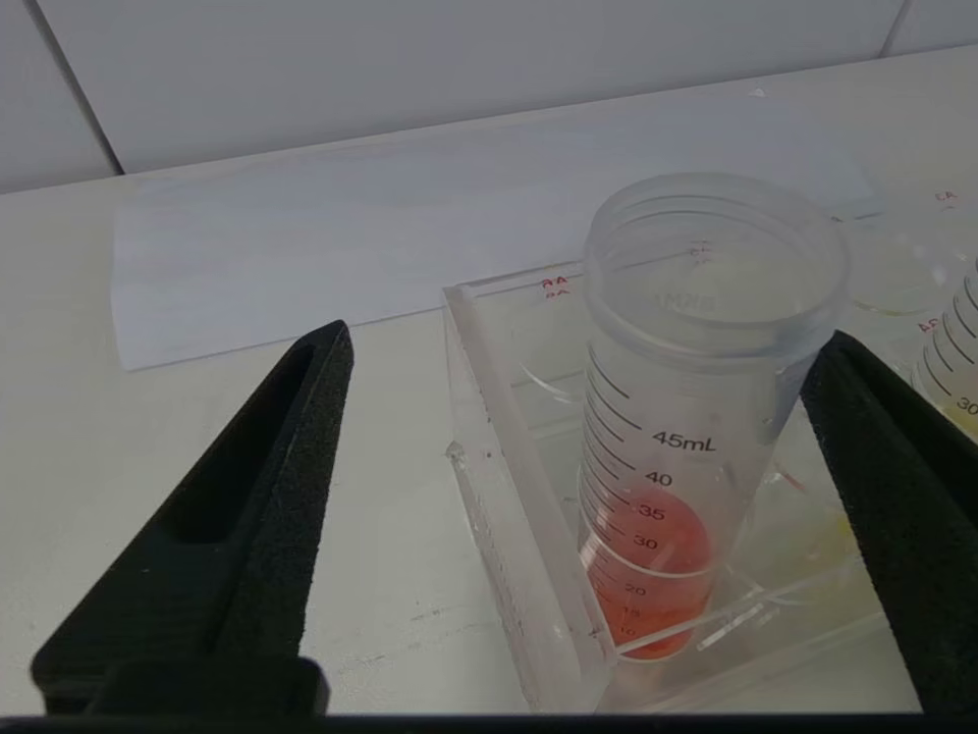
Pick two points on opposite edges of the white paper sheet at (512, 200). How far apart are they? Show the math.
Real size ≈ 31.7 cm
Edges: (112, 282), (827, 137)
Apparent size = √((827 − 112)² + (282 − 137)²) = 730 px
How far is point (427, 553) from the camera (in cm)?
18.4
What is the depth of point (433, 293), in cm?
24.3
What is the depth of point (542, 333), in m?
0.231
